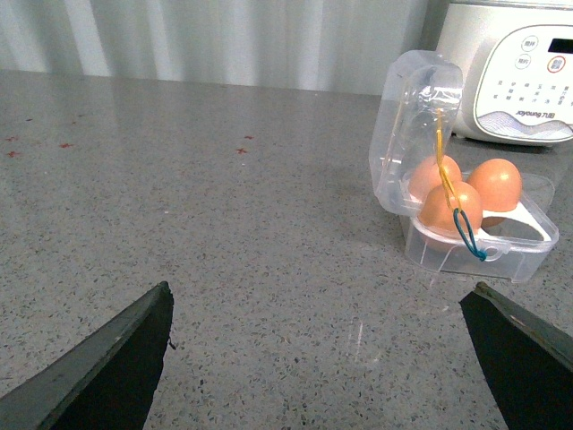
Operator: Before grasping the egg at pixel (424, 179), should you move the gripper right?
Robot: yes
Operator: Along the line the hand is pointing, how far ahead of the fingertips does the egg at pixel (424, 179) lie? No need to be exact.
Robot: roughly 173 millimetres
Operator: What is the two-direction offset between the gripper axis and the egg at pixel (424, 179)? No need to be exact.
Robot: 97 millimetres to the right; 39 millimetres down
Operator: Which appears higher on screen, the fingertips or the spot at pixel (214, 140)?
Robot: the spot at pixel (214, 140)
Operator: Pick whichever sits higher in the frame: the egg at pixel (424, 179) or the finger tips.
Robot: the egg at pixel (424, 179)
